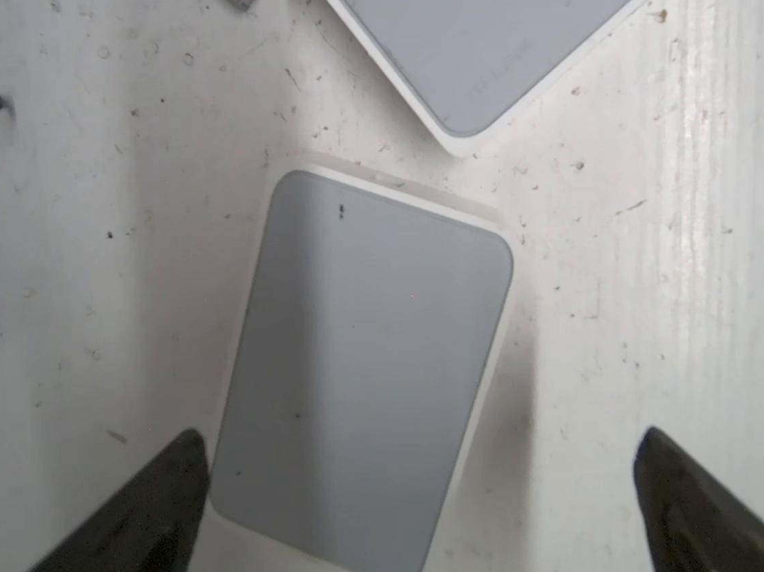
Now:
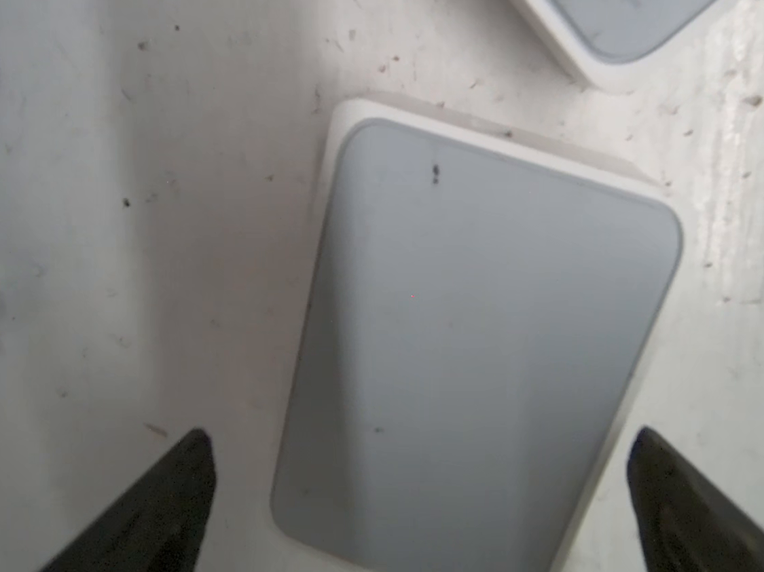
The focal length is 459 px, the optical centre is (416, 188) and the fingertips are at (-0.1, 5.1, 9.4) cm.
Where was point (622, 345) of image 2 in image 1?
[477, 341]
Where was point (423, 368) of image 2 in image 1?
[332, 363]
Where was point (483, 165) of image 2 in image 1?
[375, 206]
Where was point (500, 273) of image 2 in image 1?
[387, 286]
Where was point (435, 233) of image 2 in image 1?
[341, 255]
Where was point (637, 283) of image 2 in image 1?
[483, 299]
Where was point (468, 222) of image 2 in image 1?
[364, 247]
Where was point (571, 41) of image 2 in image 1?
[430, 121]
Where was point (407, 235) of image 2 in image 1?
[320, 257]
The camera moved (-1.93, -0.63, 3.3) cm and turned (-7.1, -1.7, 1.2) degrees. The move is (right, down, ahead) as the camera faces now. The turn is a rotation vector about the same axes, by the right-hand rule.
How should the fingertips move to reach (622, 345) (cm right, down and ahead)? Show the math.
Match in image 1: (477, 341)
Lens distortion: small
Corrected for the turn = (477, 341) rotated by (7.1, 1.7, -1.2) degrees = (491, 279)
Disparity in x = 491 - 622 = -131 px
Pixels from centre = 491 - 416 = 75 px
Depth = (focal length * move right - pixels from centre * move ahead) / disparity = (459 * (-1.93) - 75 * 3.3) / (-131) = (-885.87 - 247.5) / (-131) = -1133.37 / (-131) = 8.7 cm
Right of the camera ≈ 3.9 cm
Down from the camera ≈ 2.8 cm
From the fingertips = (right, down, depth) - fingertips = (3.9, 2.8, 8.7) - (-0.1, 5.1, 9.4) = (4.0, -2.3, -0.7) cm
Is that point where the fingertips would close? no
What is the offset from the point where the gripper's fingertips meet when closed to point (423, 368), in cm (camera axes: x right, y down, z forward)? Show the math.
Match in image 1: (332, 363)
Lens distortion: small
Corrected for the turn = (332, 363) rotated by (7.1, 1.7, -1.2) degrees = (352, 301)
Disparity in x = 352 - 423 = -71 px
Pixels from centre = 352 - 416 = -64 px
Depth = (focal length * move right - pixels from centre * move ahead) / disparity = (459 * (-1.93) - (-64) * 3.3) / (-71) = (-885.87 - (-211.2)) / (-71) = -674.67 / (-71) = 9.5 cm
Right of the camera ≈ 0.1 cm
Down from the camera ≈ 3.5 cm
From the fingertips = (right, down, depth) - fingertips = (0.1, 3.5, 9.5) - (-0.1, 5.1, 9.4) = (0.2, -1.6, 0.1) cm
Is that point where the fingertips would close? maybe
